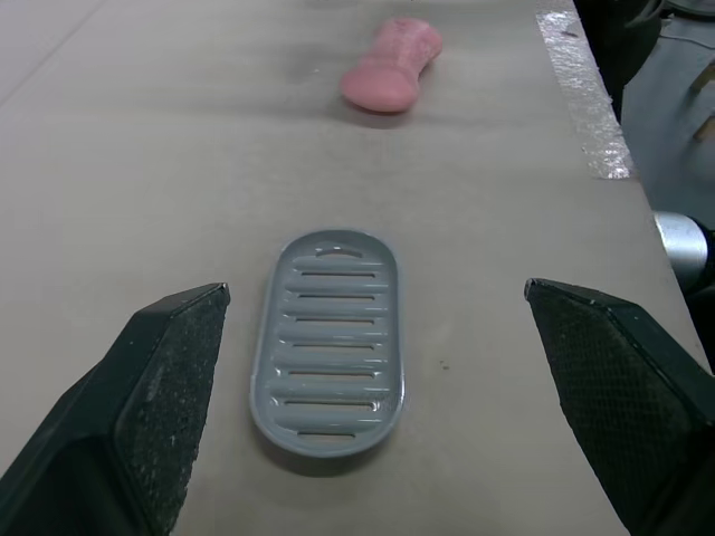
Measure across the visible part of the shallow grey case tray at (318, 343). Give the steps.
True size ≈ 5.5 cm
Opposite edges: (258, 343), (399, 343)
Size in the image = 399 - 258 = 141 px
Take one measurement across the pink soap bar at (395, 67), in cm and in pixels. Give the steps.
True size ≈ 3.7 cm
Opposite edges: (371, 49), (418, 85)
Size in the image = √((418 - 371)² + (85 - 49)²) = 59 px
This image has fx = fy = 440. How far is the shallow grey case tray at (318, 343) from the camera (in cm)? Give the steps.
Distance from the camera = focal length · true size / size in the image = 440 · 5.5 / 141 = 17.2 cm
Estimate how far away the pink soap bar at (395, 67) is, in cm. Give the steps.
Distance from the camera = focal length · true size / size in the image = 440 · 3.7 / 59 = 27.6 cm
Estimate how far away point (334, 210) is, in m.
0.221
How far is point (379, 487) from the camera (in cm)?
14.2
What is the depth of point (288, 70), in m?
0.306
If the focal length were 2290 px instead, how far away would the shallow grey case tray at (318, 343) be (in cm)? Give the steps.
Distance from the camera = focal length · true size / size in the image = 2290 · 5.5 / 141 = 89.3 cm
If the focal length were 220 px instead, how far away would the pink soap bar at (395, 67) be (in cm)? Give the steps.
Distance from the camera = focal length · true size / size in the image = 220 · 3.7 / 59 = 13.8 cm
